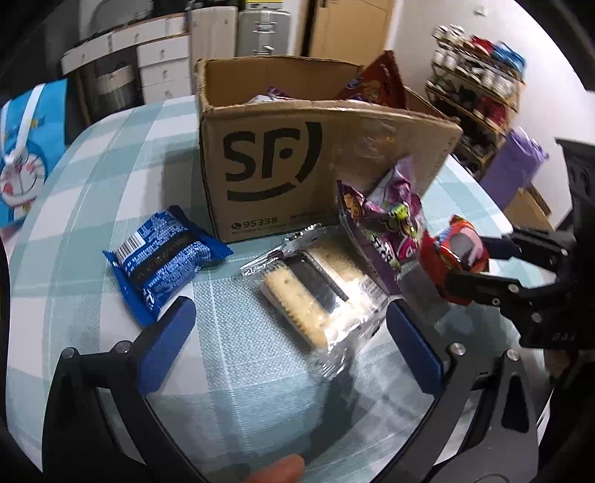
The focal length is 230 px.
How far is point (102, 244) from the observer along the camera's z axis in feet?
0.592

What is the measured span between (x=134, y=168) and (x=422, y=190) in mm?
379

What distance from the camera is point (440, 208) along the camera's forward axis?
0.285 metres

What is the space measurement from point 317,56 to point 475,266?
8.065 ft

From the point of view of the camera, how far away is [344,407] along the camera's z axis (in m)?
0.126

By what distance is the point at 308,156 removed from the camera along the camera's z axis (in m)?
0.149

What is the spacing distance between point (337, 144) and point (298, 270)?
95 millimetres

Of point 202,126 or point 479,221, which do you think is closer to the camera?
point 202,126

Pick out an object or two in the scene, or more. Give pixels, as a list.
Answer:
- clear cracker pack (316,290)

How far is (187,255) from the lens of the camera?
155 millimetres

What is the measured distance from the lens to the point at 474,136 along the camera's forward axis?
49.11 inches

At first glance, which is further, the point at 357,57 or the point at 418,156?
the point at 357,57

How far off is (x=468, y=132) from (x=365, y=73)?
1891 millimetres

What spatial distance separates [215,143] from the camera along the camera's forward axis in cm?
11.9

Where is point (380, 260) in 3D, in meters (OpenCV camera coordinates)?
(0.071, 0.021, 0.169)

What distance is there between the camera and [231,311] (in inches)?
6.50

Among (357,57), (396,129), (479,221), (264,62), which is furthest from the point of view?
(357,57)

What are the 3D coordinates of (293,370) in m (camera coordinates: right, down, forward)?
(0.003, 0.098, 0.142)
